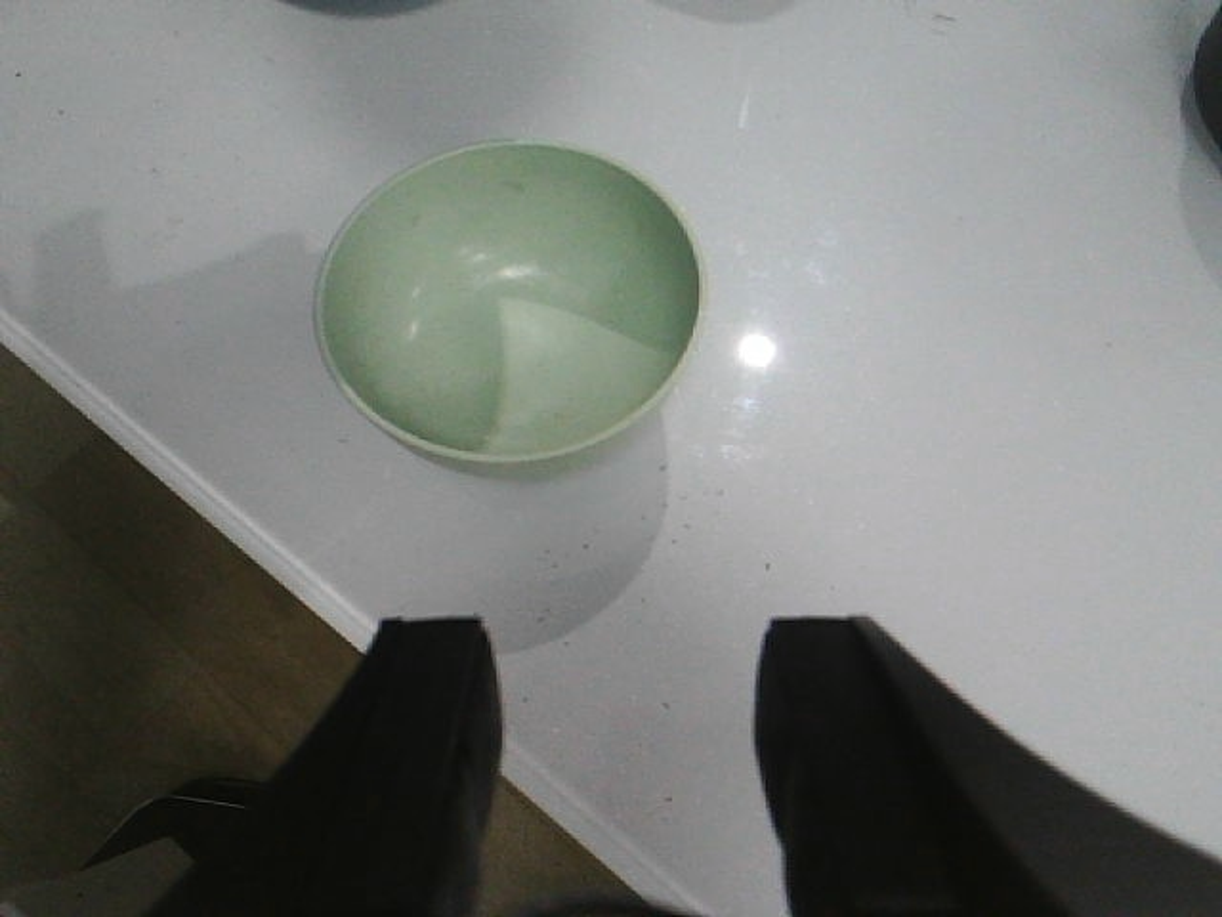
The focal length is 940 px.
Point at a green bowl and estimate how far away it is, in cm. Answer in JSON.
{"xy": [506, 306], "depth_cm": 37.7}
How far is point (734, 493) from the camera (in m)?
0.353
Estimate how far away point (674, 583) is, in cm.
33.8
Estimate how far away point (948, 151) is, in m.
0.429
